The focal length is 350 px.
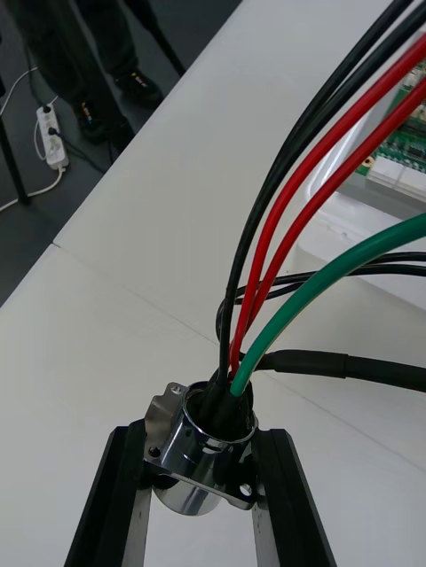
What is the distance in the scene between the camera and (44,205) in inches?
49.91

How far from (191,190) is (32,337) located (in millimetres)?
251

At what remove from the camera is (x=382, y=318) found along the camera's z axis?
0.351m

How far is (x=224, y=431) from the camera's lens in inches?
3.76

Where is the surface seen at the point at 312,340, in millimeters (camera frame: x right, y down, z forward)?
(104, 59, 351)

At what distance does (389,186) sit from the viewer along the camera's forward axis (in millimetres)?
231

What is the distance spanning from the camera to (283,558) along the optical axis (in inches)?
2.48

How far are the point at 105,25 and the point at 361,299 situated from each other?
1.199 metres

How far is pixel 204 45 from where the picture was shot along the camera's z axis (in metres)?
1.404

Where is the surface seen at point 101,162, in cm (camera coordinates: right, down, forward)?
(-40.6, -44.9, 130.0)

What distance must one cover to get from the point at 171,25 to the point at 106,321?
5.170 feet

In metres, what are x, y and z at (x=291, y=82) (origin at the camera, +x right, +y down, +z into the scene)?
(0.110, -0.269, 0.465)

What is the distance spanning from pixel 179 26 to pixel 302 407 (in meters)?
1.669

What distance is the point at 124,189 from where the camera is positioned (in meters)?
0.439

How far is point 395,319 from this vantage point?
349 mm

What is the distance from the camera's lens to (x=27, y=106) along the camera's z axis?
1.439 metres

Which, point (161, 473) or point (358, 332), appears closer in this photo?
point (161, 473)

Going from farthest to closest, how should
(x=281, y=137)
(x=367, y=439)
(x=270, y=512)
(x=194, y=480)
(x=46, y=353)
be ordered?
1. (x=281, y=137)
2. (x=46, y=353)
3. (x=367, y=439)
4. (x=194, y=480)
5. (x=270, y=512)

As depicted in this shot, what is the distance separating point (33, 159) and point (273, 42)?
45.66 inches

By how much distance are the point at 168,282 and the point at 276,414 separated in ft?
0.583

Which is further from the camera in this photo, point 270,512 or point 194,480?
point 194,480

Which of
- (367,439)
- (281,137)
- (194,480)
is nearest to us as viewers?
(194,480)
